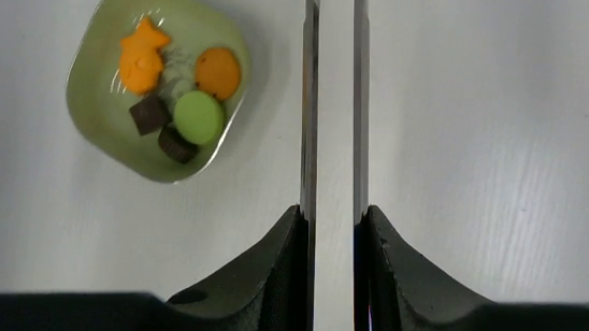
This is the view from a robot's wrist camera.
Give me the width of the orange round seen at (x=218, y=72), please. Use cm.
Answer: 3.8 cm
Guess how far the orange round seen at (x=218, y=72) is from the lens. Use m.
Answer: The orange round seen at (x=218, y=72) sits about 0.341 m away.
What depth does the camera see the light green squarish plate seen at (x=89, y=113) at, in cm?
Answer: Maybe 34.8 cm.
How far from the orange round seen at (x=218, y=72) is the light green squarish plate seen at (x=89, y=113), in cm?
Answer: That's roughly 11.5 cm.
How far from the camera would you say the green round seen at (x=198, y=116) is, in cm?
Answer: That's 34.1 cm.
